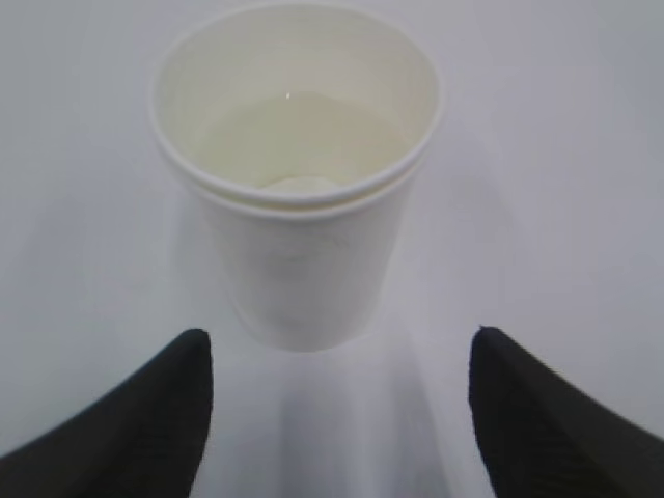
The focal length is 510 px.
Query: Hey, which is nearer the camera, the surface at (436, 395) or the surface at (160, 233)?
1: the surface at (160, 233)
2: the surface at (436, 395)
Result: 2
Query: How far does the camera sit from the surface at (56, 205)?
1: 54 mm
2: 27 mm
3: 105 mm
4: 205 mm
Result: 4
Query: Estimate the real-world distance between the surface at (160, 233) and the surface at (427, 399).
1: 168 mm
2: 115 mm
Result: 2
